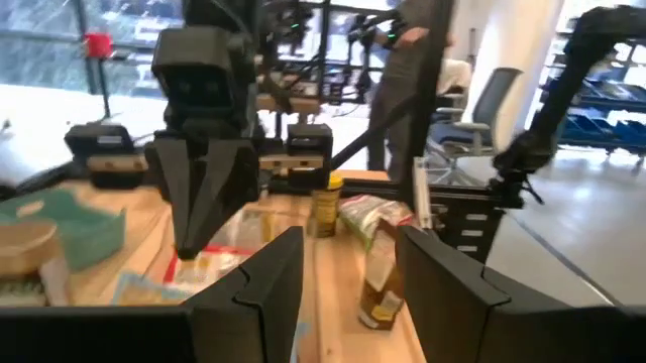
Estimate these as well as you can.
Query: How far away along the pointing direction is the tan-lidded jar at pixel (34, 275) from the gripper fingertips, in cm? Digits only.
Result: 16.0
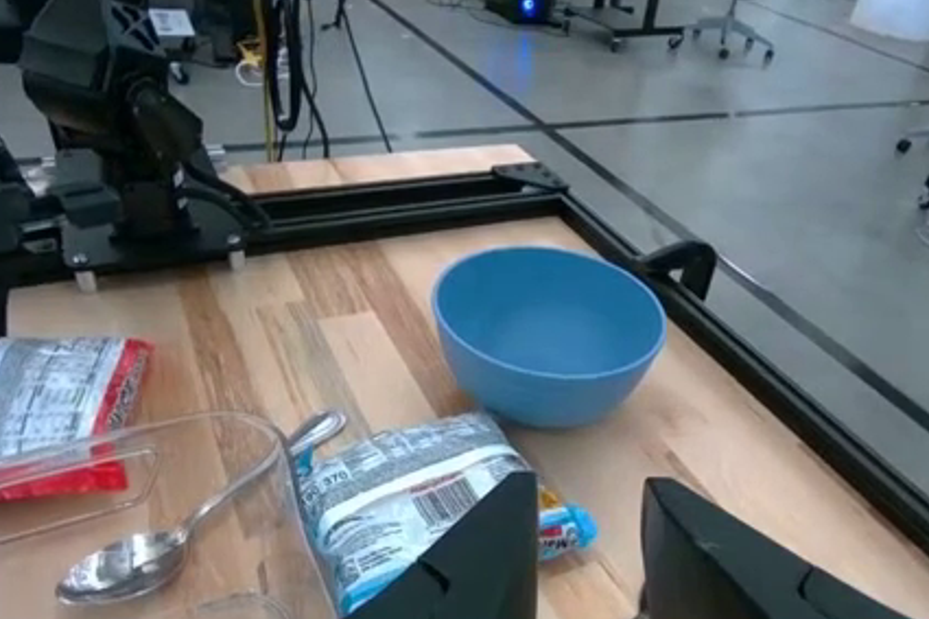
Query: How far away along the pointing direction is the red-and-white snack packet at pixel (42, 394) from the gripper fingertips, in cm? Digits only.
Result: 26.6
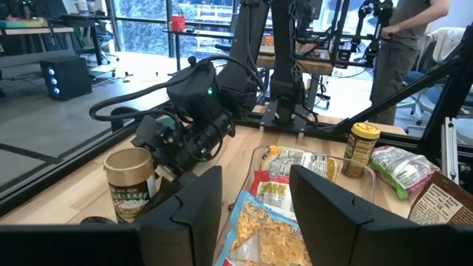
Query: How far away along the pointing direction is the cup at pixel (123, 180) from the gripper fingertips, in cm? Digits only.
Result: 15.4
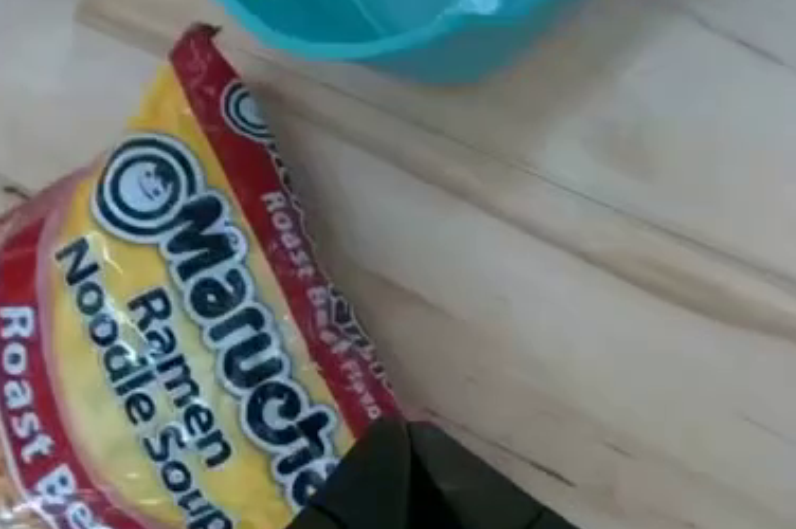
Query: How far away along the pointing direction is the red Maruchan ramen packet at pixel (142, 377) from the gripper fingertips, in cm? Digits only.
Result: 2.8
